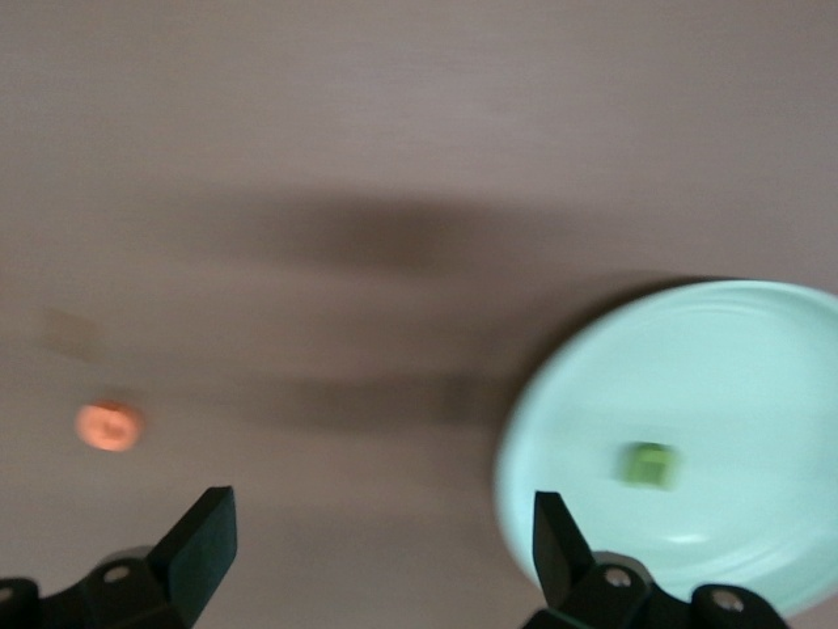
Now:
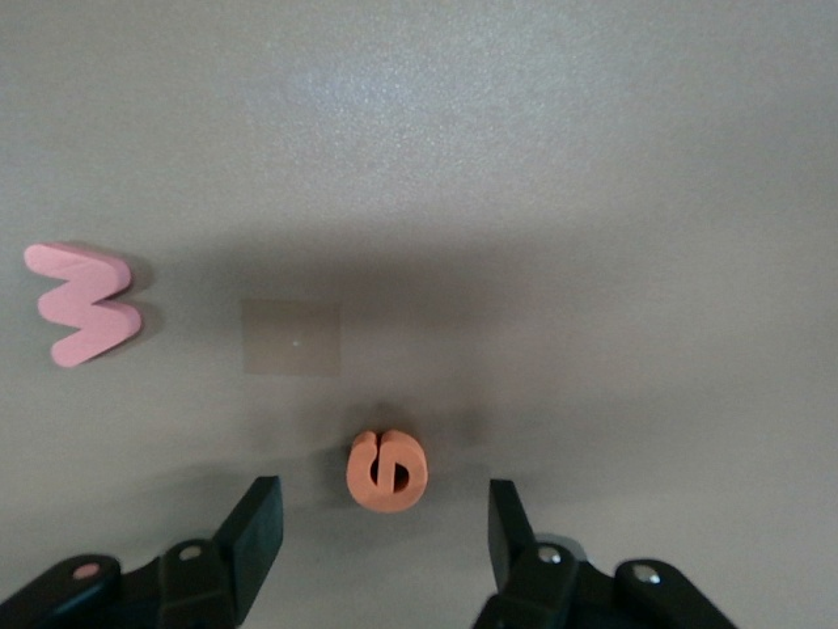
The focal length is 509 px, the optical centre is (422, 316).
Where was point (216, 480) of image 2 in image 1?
[4, 401]
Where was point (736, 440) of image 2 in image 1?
[319, 472]
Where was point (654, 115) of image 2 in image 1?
[293, 278]
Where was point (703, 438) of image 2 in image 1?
[300, 464]
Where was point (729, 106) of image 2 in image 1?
[338, 286]
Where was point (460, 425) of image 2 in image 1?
[155, 413]
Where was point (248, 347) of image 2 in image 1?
[37, 333]
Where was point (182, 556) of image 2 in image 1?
on the gripper
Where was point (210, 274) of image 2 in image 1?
[21, 286]
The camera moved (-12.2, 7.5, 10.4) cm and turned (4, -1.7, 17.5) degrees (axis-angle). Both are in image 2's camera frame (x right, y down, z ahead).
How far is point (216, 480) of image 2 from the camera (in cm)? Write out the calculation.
In image 1: (4, 401)
Lens distortion: small
Corrected for the turn = (4, 401) rotated by (-4, 1.7, -17.5) degrees = (69, 555)
Parallax in x = 69 − 216 = -147 px
Pixels from centre = 69 − 422 = -353 px
Depth = (focal length × move right − pixels from centre × move ahead) / parallax = (509 × (-12.2) − (-353) × 10.4) / (-147) = (-6209.8 − (-3671.2)) / (-147) = -2538.6 / (-147) = 17.3 cm
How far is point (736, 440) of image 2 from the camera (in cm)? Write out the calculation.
In image 1: (319, 472)
Lens distortion: small
Corrected for the turn = (319, 472) rotated by (-4, 1.7, -17.5) degrees = (390, 533)
Parallax in x = 390 − 736 = -346 px
Pixels from centre = 390 − 422 = -32 px
Depth = (focal length × move right − pixels from centre × move ahead) / parallax = (509 × (-12.2) − (-32) × 10.4) / (-346) = (-6209.8 − (-332.8)) / (-346) = -5877 / (-346) = 17.0 cm
